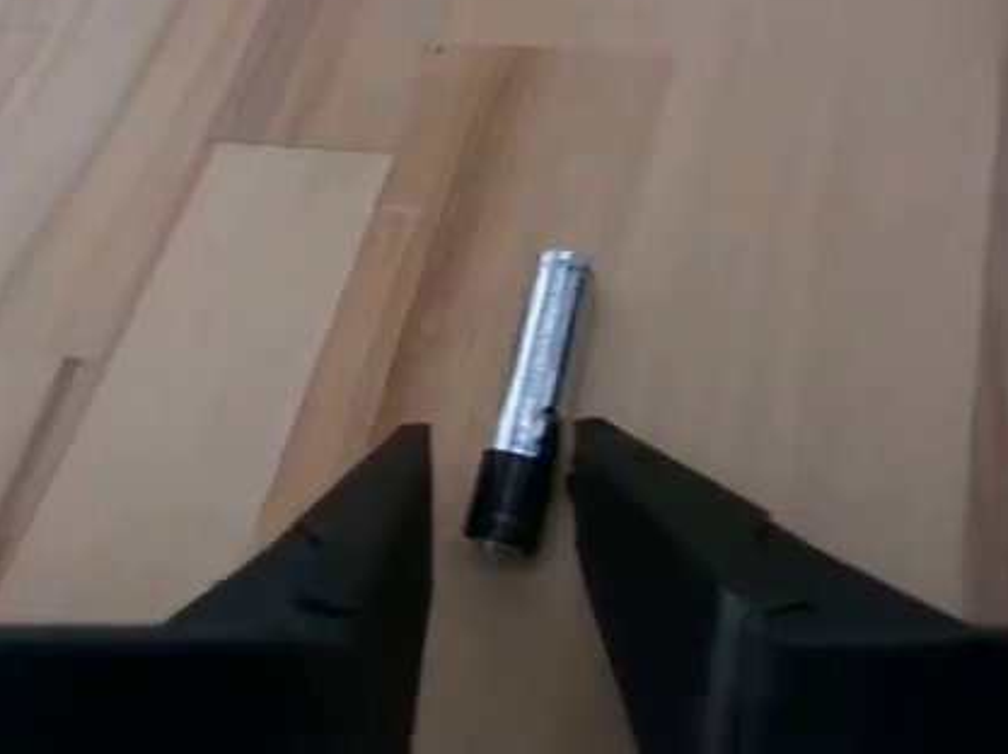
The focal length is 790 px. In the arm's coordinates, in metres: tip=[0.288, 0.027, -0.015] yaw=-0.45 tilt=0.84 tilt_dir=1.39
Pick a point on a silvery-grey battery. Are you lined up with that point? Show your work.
Silvery-grey battery: at (513, 484)
Where the gripper would land, going straight down: (498, 462)
Error right in the image ~ 0.002 m
Error up in the image ~ -0.002 m
Image right, in the arm's axes = (cos(yaw), sin(yaw)) = (cos(-0.45), sin(-0.45)) = (0.900, -0.435)
Image up, in the arm's axes = (-sin(yaw), cos(yaw)) = (0.435, 0.900)
Move = error right * image right + error up * image up = 0.002 * (0.900, -0.435) + (-0.002) * (0.435, 0.900) = (0.001, -0.003) m
New position = tip + move = (0.288, 0.027) + (0.001, -0.003) = (0.289, 0.024) m
Length of the move = sqrt(0.001**2 + (-0.003)**2) = 0.003 m
Lined up (within 0.02 m)? 0.003 < 0.02, so yes
